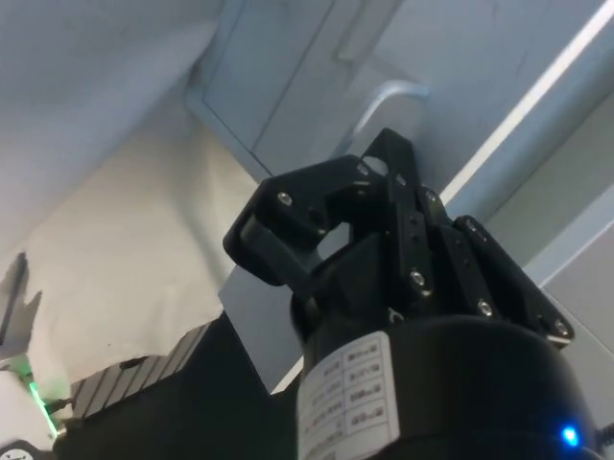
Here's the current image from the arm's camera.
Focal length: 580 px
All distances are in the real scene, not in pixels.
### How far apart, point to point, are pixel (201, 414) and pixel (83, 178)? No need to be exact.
29 inches.

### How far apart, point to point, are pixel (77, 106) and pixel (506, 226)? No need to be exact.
13 inches.

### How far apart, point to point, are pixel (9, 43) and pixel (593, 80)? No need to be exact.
15 inches.

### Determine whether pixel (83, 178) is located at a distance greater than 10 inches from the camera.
Yep.

